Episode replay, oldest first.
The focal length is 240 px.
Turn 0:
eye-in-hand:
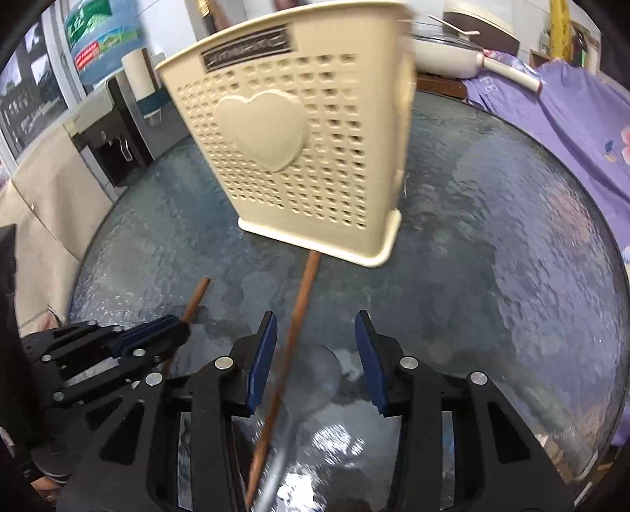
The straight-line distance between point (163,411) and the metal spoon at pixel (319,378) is 9.4 cm.
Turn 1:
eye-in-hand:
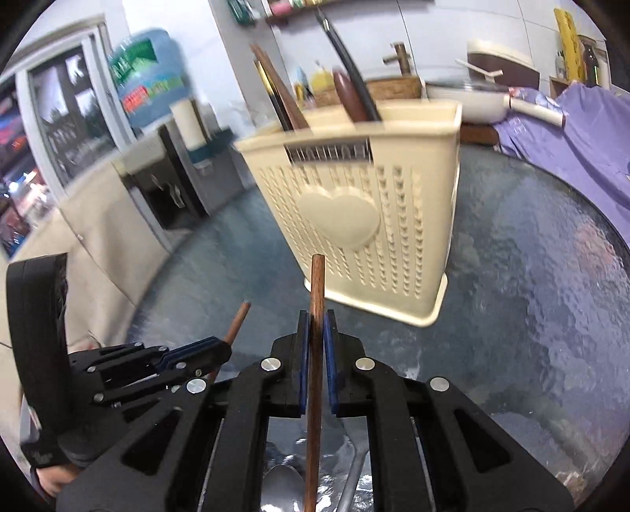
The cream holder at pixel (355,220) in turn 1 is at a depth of 14.1 cm.
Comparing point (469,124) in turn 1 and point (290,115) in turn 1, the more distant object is point (469,124) in turn 1.
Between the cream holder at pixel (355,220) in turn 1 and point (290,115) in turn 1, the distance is 10.9 cm.
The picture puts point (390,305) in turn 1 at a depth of 18.7 cm.
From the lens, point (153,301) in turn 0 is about 17.8 cm away.
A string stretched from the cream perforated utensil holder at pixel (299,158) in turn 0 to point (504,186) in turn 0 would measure 23.0 cm.
